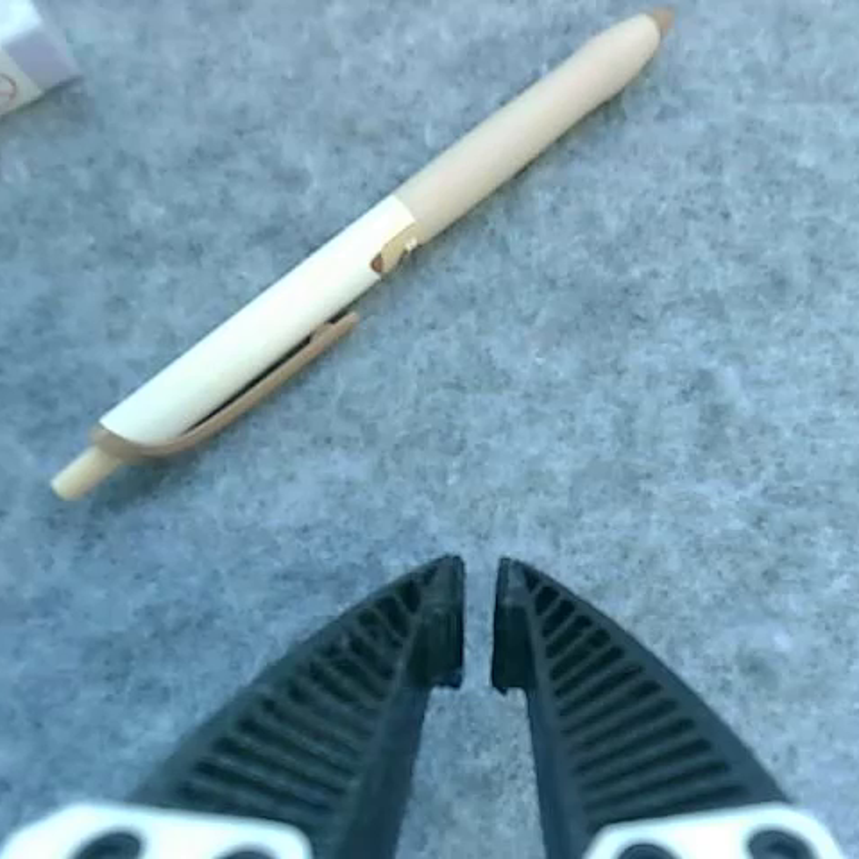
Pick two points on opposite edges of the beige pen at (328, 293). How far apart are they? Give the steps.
Actual size ≈ 14.2 cm
Edge pixels: (64, 498), (667, 32)
Apparent size = √((667 - 64)² + (498 - 32)²) = 762 px
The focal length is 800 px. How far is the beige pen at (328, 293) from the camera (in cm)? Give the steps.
Depth = focal length · actual size / apparent size = 800 · 14.2 / 762 = 14.9 cm
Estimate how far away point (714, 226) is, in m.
0.154
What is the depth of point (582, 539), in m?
0.142
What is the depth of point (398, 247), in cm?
14.6
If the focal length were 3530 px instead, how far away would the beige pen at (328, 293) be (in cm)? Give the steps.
Depth = focal length · actual size / apparent size = 3530 · 14.2 / 762 = 65.8 cm
